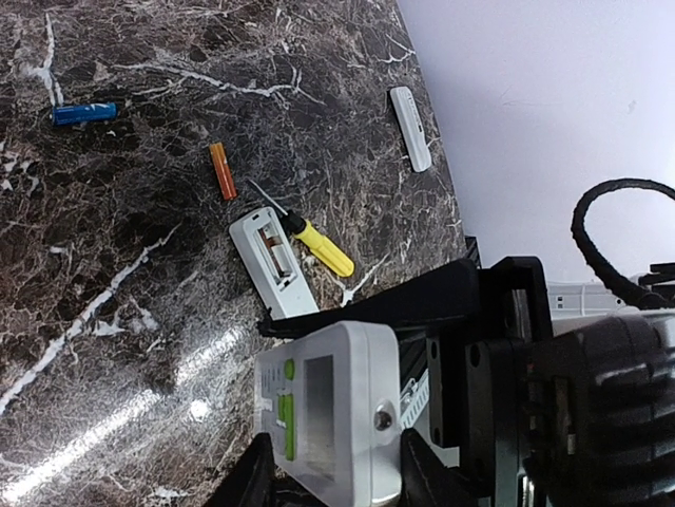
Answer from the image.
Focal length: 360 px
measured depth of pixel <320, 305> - 340 mm
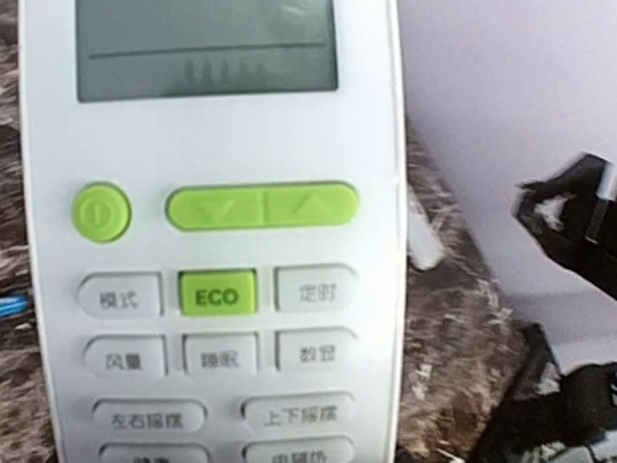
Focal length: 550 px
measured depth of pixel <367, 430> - 85 mm
